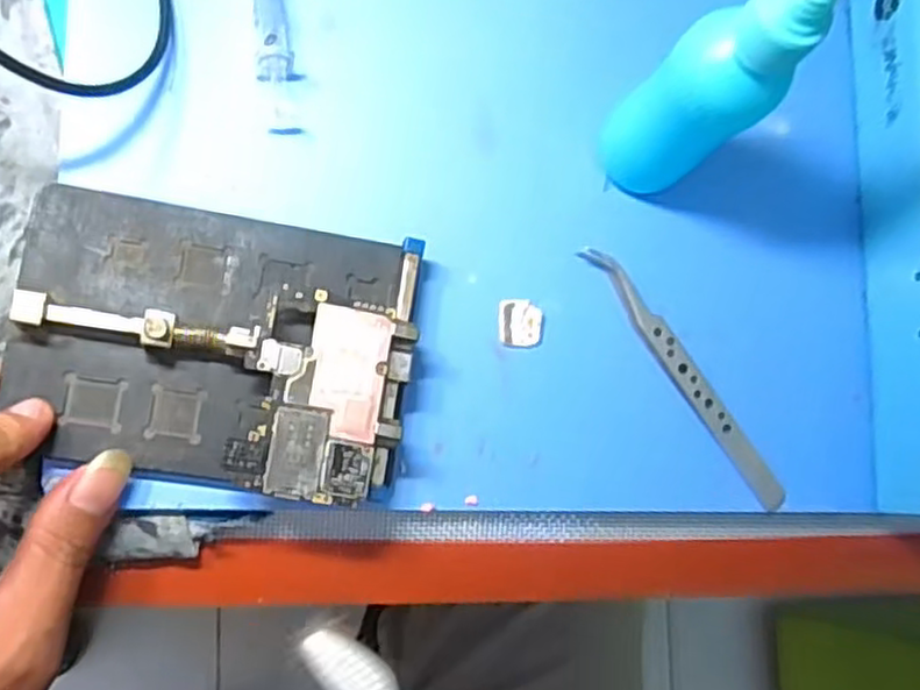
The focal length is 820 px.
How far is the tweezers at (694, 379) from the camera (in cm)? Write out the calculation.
Edge pixels: (591, 248), (780, 506)
Real span across the line of sight ≈ 11.8 cm
Apparent span = √((780 - 591)² + (506 - 248)²) = 320 px
Distance = focal length × real span / apparent span = 820 × 11.8 / 320 = 30.2 cm
